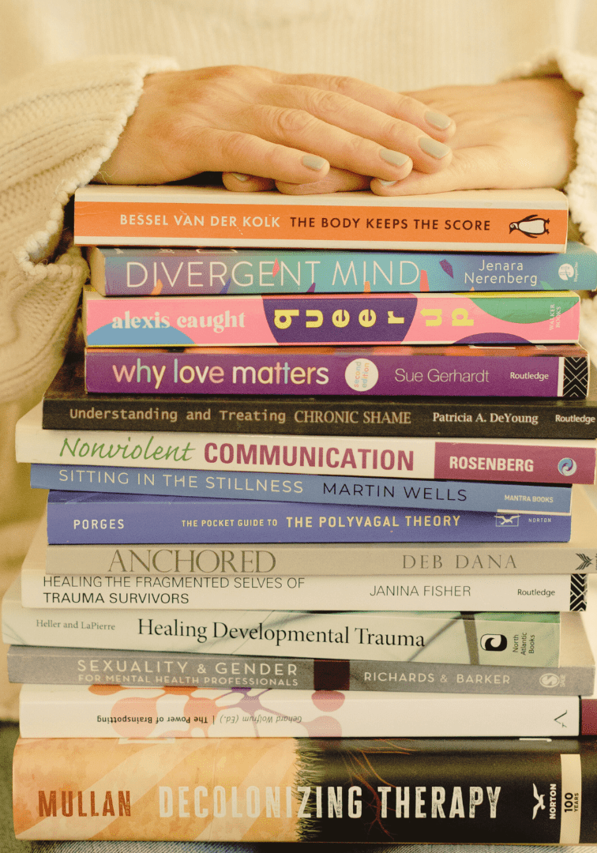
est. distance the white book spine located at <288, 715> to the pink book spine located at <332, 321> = 161 millimeters
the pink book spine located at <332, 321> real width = 18 millimeters
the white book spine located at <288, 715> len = 228 millimeters
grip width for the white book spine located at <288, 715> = 17 millimeters
